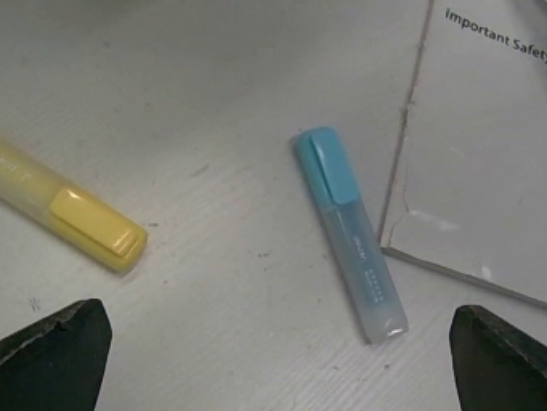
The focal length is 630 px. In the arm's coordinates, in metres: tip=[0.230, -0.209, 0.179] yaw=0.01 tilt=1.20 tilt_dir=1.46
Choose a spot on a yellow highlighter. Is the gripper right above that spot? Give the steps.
Yellow highlighter: pixel (26, 183)
Where the gripper would land: (183, 378)
Error right in the image ≈ -0.078 m
Error up in the image ≈ 0.082 m
Image right, in the arm's axes = (cos(yaw), sin(yaw)) = (cos(0.01), sin(0.01)) = (1.000, 0.010)
Image up, in the arm's axes = (-sin(yaw), cos(yaw)) = (-0.010, 1.000)
Move = error right * image right + error up * image up = -0.078 * (1.000, 0.010) + 0.082 * (-0.010, 1.000) = (-0.079, 0.081) m
New position = tip + move = (0.230, -0.209) + (-0.079, 0.081) = (0.151, -0.128) m
Length of the move = sqrt((-0.079)^2 + 0.081^2) = 0.113 m
Lined up (within 0.02 m)? 0.113 >= 0.02, so no
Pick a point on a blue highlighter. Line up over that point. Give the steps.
Blue highlighter: pixel (348, 233)
Where the gripper would land: (183, 378)
Error right in the image ≈ 0.079 m
Error up in the image ≈ 0.075 m
Image right, in the arm's axes = (cos(yaw), sin(yaw)) = (cos(0.01), sin(0.01)) = (1.000, 0.010)
Image up, in the arm's axes = (-sin(yaw), cos(yaw)) = (-0.010, 1.000)
Move = error right * image right + error up * image up = 0.079 * (1.000, 0.010) + 0.075 * (-0.010, 1.000) = (0.078, 0.076) m
New position = tip + move = (0.230, -0.209) + (0.078, 0.076) = (0.308, -0.133) m
Length of the move = sqrt(0.078^2 + 0.076^2) = 0.109 m
Lined up already (within 0.02 m)? 0.109 >= 0.02, so no
